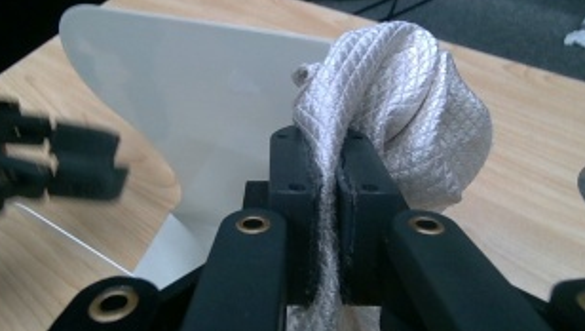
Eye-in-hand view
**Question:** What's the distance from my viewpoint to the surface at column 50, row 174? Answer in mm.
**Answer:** That's 209mm.

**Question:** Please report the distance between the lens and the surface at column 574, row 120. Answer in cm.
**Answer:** 29.2cm, roughly.

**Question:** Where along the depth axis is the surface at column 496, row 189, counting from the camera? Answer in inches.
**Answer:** 10.7in from the camera.

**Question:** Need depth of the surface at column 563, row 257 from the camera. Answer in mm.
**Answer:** Close to 240mm.

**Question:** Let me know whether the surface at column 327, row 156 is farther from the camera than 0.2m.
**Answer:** No.

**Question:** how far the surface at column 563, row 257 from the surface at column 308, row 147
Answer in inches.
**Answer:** Close to 8.4in.

